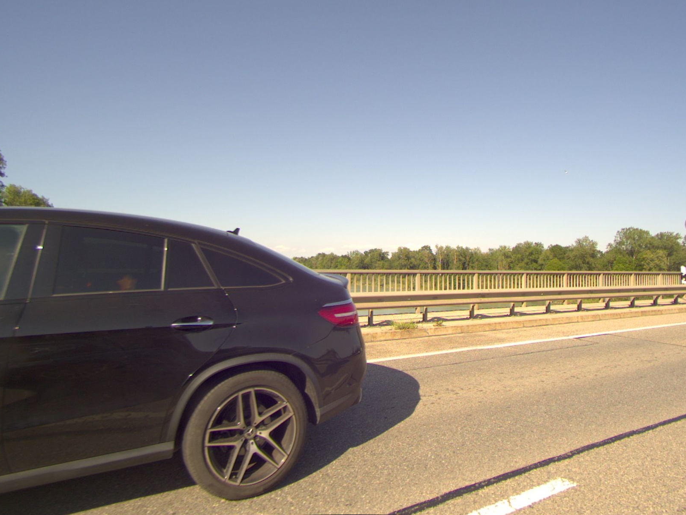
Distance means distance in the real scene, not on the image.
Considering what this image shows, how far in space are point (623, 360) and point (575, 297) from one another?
18.6 ft

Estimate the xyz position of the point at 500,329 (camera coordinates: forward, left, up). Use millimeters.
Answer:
(8485, -3218, -1404)

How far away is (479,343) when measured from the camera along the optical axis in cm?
711

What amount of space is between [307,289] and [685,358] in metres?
6.44

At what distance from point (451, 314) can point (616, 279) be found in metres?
8.43

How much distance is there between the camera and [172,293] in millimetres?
2550

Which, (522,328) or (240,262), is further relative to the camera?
(522,328)

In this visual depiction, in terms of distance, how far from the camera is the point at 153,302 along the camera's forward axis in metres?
2.42

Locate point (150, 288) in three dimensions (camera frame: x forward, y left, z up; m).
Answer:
(2.80, 1.26, -0.19)

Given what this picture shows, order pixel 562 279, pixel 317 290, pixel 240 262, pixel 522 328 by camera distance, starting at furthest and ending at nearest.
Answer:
pixel 562 279
pixel 522 328
pixel 317 290
pixel 240 262

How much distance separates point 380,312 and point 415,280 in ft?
22.2

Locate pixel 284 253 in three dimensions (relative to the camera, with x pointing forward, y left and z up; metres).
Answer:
(3.04, 0.42, 0.03)

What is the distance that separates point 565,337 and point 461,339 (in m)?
2.10

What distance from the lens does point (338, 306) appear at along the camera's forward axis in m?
2.98

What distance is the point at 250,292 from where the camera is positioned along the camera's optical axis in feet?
8.86

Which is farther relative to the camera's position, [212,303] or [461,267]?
[461,267]

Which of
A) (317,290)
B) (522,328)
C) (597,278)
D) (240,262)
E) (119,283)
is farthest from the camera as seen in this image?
(597,278)

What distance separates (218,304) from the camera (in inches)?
102

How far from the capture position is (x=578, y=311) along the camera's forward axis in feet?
34.0

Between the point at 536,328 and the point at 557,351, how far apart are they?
2.03m

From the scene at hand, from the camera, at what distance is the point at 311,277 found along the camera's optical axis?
3.05 metres

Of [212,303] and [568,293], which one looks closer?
[212,303]

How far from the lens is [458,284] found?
1068 centimetres
